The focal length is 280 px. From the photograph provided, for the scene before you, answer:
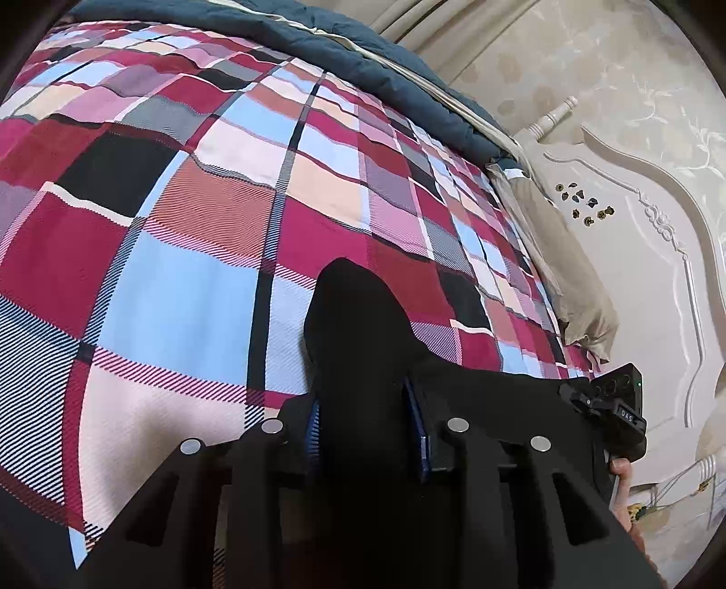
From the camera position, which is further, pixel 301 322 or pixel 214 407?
pixel 301 322

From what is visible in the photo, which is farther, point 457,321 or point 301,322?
point 457,321

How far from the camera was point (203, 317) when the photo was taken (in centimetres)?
9.5

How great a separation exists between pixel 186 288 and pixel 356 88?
0.530 m

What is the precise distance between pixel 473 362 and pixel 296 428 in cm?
15.7

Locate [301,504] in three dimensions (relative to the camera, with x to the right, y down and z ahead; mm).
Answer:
(-23, 75, 82)

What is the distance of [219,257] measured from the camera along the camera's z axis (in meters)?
0.111

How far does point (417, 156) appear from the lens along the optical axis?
0.369m

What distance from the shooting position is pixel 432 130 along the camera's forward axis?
550mm

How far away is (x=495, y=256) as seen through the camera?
0.372 meters

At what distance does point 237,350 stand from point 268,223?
0.073m

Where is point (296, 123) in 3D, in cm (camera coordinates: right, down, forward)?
(-6.2, -16.6, 21.2)

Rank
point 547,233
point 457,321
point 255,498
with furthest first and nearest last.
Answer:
point 547,233, point 457,321, point 255,498

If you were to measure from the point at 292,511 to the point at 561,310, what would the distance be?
538mm

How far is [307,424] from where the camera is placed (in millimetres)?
78

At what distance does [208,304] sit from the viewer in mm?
99

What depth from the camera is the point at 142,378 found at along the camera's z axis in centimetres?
7.0

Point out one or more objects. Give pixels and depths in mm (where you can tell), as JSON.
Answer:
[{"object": "black pants", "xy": [359, 326], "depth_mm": 112}, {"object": "dark blue quilt", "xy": [363, 50]}, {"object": "beige pillow", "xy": [567, 267], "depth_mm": 455}, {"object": "carved white headboard", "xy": [654, 281]}]
